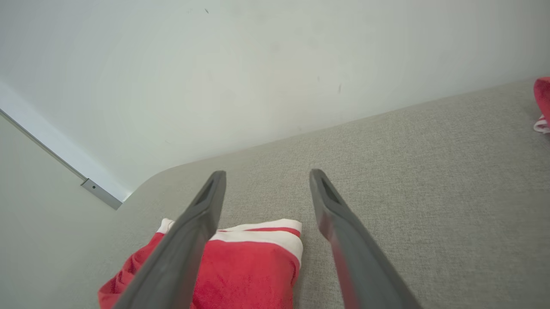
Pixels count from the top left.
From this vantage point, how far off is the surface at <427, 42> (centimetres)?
34.0 centimetres
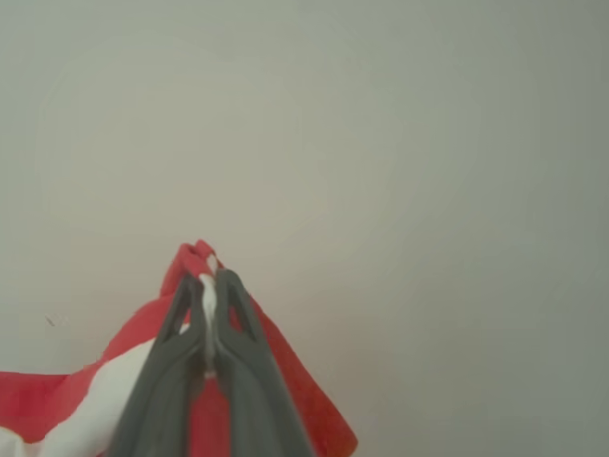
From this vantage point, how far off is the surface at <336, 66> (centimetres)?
35.1 centimetres
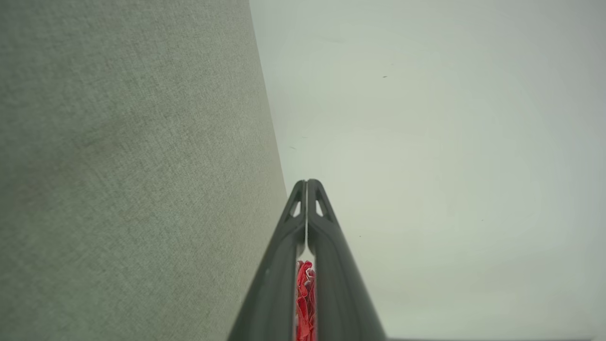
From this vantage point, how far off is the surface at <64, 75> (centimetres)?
11.3 centimetres
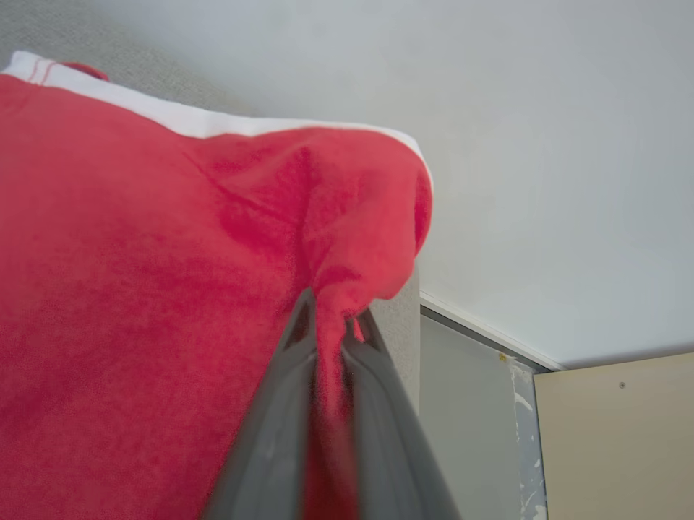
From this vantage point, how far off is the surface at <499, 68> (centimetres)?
33.6 centimetres
